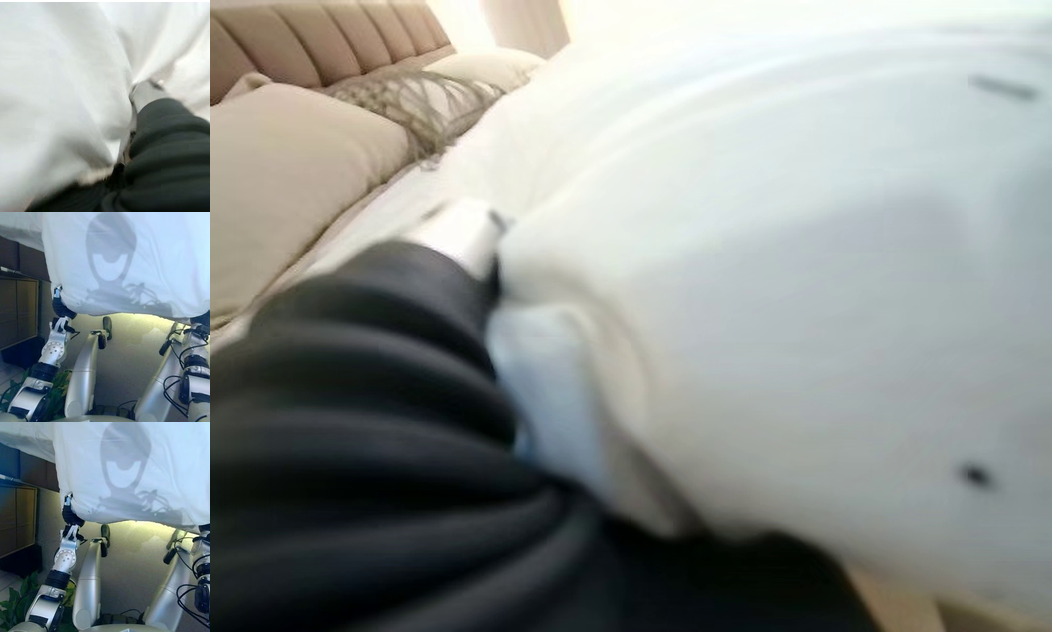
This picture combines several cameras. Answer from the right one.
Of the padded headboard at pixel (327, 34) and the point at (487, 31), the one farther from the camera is the point at (487, 31).
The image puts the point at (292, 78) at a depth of 91 centimetres.
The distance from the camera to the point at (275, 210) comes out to 50 centimetres.
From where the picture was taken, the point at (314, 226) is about 54 centimetres away.
